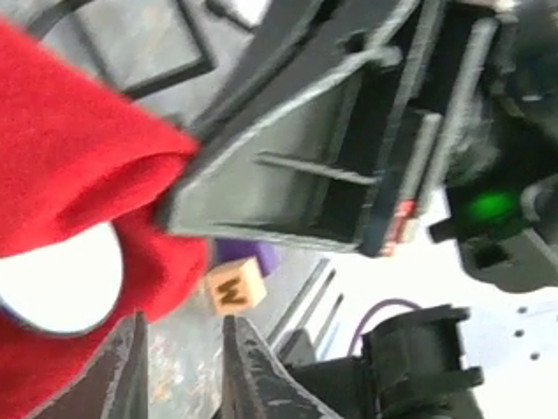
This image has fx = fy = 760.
Of right or left, which half of the picture contains the white round disc?
a. right
b. left
b. left
Is the white round disc closer to the right or left edge of the photo?
a. left
b. right
a. left
